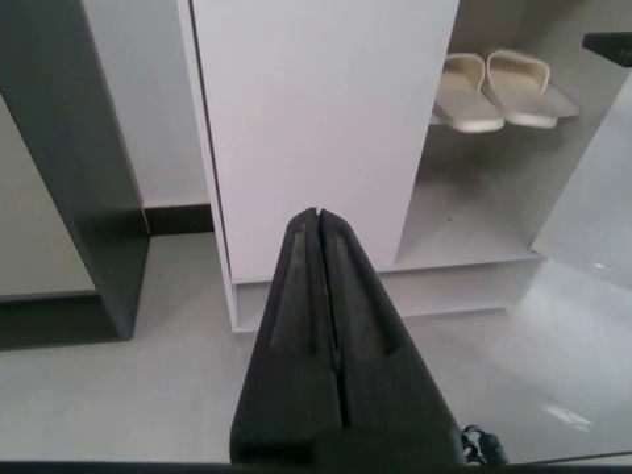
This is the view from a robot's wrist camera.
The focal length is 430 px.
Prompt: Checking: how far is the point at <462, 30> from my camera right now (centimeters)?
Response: 68.7 cm.

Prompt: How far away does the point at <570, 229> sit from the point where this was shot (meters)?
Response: 0.618 m.

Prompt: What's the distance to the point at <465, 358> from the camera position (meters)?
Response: 0.698 m.

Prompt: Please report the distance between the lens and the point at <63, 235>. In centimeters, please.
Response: 50.5 cm.

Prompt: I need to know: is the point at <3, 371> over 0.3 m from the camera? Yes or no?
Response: Yes.

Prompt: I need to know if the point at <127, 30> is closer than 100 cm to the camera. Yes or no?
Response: Yes.

